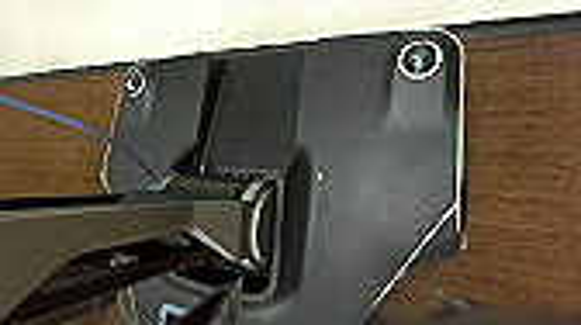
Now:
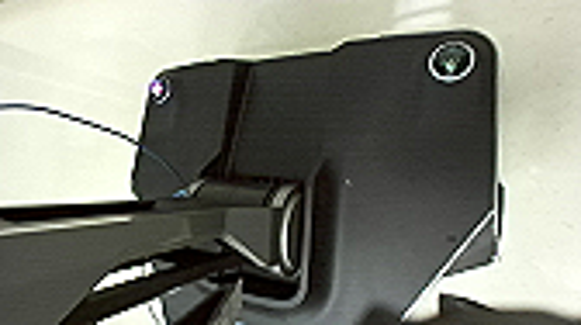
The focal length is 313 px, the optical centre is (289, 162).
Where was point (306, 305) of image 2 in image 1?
[277, 298]
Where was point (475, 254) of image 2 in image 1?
[439, 247]
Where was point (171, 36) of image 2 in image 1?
[147, 27]
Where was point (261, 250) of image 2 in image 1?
[229, 243]
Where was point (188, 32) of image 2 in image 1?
[165, 24]
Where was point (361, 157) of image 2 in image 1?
[333, 151]
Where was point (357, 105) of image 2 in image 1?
[330, 100]
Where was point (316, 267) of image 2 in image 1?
[286, 261]
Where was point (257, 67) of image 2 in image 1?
[233, 60]
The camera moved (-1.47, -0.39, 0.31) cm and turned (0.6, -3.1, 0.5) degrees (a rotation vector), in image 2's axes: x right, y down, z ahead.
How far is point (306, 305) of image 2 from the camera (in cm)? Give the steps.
Same point in image 1: (277, 298)
Lens distortion: small
With the camera's turn undone = (277, 298) rotated by (-0.6, 3.1, -0.5) degrees = (295, 302)
Shift in x = 295 - 306 = -11 px
Pixels from centre = 295 - 289 = 6 px
Depth = (focal length · move right - pixels from centre · move ahead) / shift = (313 · (-1.47) - 6 · 0.31) / (-11) = (-460.11 - 1.86) / (-11) = -461.97 / (-11) = 42.0 cm
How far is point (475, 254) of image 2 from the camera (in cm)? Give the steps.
Same point in image 1: (439, 247)
Lens distortion: small
With the camera's turn undone = (439, 247) rotated by (-0.6, 3.1, -0.5) degrees = (462, 252)
Shift in x = 462 - 475 = -13 px
Pixels from centre = 462 - 289 = 173 px
Depth = (focal length · move right - pixels from centre · move ahead) / shift = (313 · (-1.47) - 173 · 0.31) / (-13) = (-460.11 - 53.63) / (-13) = -513.74 / (-13) = 39.5 cm
